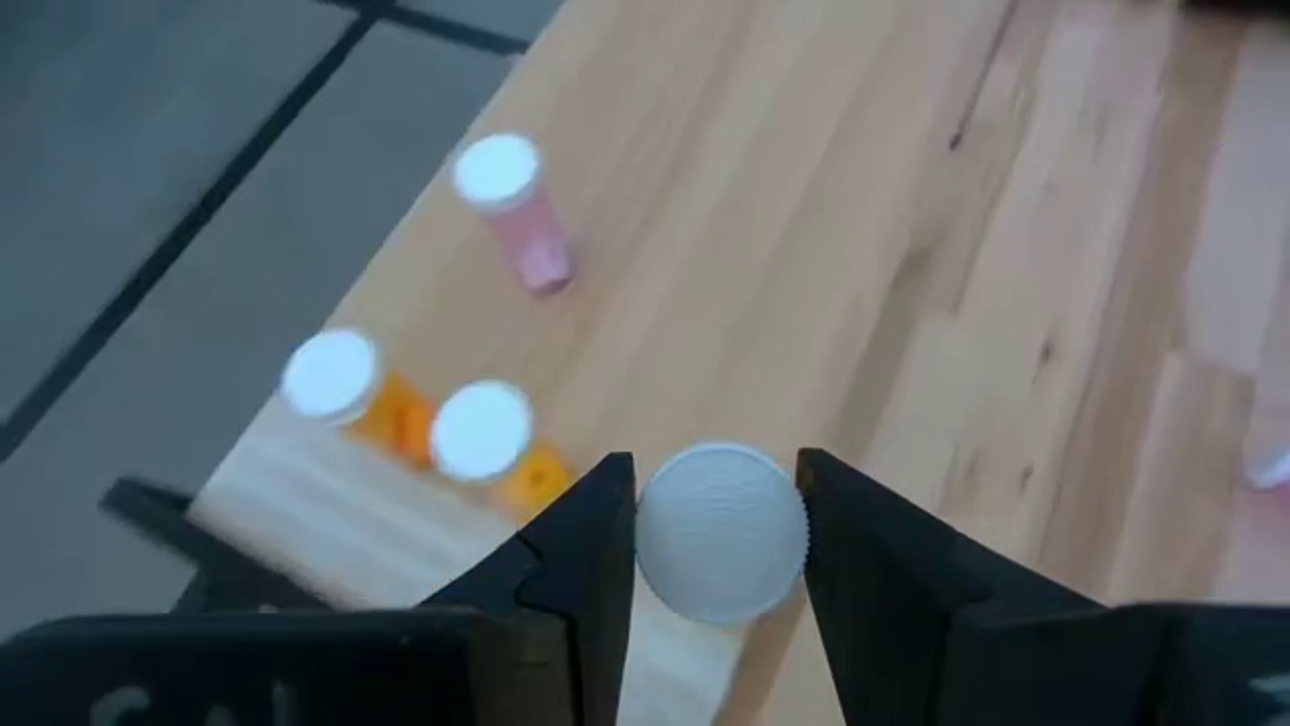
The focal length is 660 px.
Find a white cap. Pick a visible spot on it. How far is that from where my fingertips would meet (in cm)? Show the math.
Where the fingertips would meet: pixel (712, 483), depth ≈ 11.0 cm
White cap: pixel (480, 430), depth ≈ 16.6 cm
Forward = object depth - fingertip depth = 16.6 - 11.0 = 5.6 cm
Right of the fingertips ≈ -5.4 cm
Down from the fingertips ≈ -0.3 cm
Straight-line distance = √(forward² + right² + down²) = √(5.6² + (-5.4)² + (-0.3)²) = 7.8 cm
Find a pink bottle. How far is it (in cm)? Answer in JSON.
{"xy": [498, 162], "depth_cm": 20.4}
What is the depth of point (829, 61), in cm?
28.6
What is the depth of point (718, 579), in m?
0.093
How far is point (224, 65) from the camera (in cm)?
177.0
